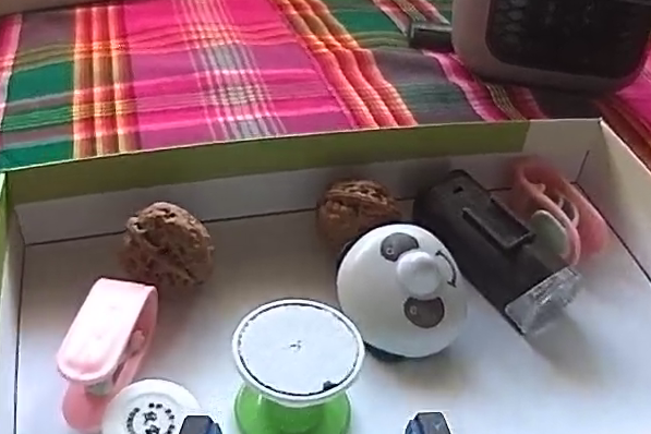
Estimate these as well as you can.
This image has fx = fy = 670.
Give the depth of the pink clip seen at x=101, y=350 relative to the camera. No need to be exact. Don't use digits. one hundred seventy-five millimetres
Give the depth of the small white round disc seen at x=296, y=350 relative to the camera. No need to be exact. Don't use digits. one hundred seventy-one millimetres
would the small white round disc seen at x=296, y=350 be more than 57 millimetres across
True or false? false
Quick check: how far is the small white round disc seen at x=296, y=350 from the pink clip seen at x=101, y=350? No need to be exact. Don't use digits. fifty-three millimetres
